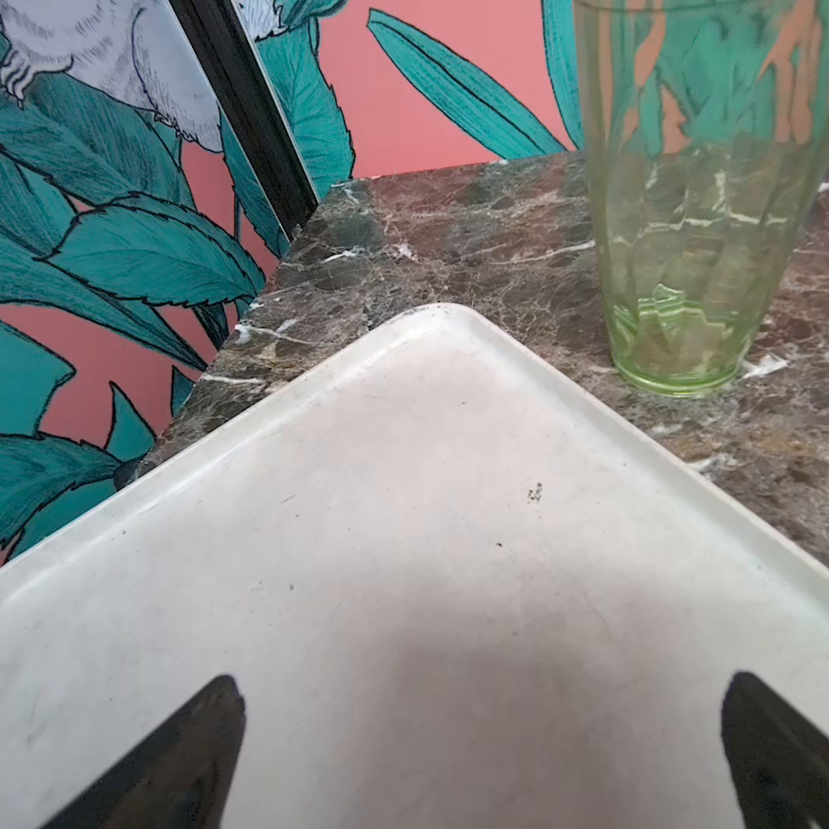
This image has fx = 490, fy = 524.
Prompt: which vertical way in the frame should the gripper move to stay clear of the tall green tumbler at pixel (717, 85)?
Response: down

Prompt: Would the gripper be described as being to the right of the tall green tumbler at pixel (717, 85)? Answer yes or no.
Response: no

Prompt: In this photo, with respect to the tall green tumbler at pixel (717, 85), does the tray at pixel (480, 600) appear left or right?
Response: left

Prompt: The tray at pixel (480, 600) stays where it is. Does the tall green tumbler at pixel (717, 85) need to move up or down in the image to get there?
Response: down

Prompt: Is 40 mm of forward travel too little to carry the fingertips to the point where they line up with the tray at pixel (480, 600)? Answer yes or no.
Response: yes

